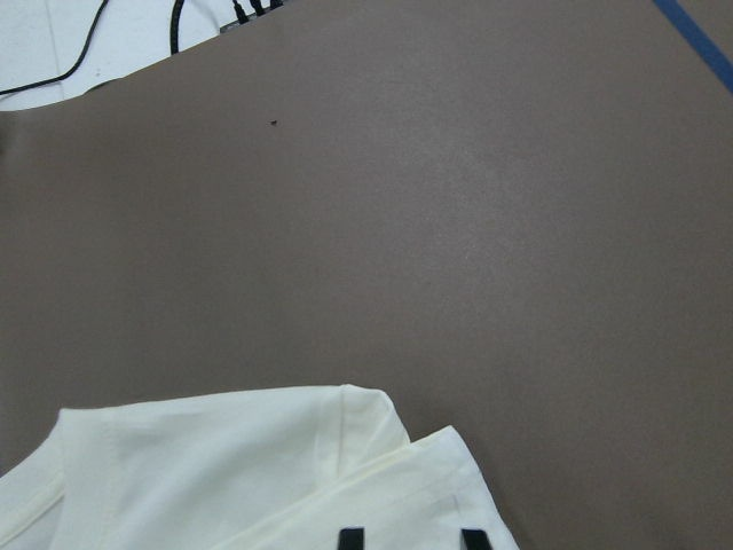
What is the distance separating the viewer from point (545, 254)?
0.784ft

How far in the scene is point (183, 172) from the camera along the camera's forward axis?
0.950ft

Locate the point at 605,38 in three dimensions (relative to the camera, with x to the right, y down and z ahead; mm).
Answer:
(123, -122, 275)

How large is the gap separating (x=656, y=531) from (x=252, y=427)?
0.539ft

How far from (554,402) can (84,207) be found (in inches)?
10.26

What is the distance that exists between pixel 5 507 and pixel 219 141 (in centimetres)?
20.5

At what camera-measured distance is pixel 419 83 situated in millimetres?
285

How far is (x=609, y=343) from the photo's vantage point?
8.69 inches

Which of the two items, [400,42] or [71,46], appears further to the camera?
[71,46]

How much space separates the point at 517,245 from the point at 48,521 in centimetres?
24.4

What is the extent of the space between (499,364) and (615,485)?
0.06m

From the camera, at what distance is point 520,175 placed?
10.04 inches

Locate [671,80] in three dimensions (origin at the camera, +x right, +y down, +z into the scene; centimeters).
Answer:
(14.9, -9.5, 25.9)

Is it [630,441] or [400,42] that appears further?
[400,42]

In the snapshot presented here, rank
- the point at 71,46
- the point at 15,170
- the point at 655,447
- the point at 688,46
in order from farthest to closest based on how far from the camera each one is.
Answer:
the point at 71,46 > the point at 15,170 > the point at 688,46 > the point at 655,447

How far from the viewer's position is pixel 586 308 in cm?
22.7

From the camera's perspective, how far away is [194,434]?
237 mm

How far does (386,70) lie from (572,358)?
0.18 metres

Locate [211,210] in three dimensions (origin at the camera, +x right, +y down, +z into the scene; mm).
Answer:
(-82, -33, 278)

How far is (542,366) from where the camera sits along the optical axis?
0.729ft

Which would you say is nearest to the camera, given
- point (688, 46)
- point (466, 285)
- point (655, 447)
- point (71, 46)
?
point (655, 447)

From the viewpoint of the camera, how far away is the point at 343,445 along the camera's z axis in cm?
22.4
